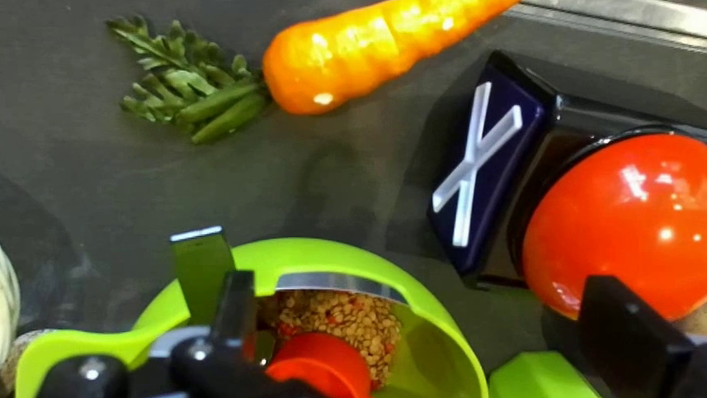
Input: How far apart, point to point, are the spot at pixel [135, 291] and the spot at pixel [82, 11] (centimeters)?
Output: about 15.7 centimeters
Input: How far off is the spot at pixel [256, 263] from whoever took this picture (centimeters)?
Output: about 30.2 centimeters
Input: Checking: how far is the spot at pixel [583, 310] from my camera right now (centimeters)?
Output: about 16.5 centimeters
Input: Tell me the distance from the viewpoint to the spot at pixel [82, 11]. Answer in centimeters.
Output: about 26.8 centimeters
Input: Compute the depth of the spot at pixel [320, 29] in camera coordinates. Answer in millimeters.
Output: about 258 millimeters
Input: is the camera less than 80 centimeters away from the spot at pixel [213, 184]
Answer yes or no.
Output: yes
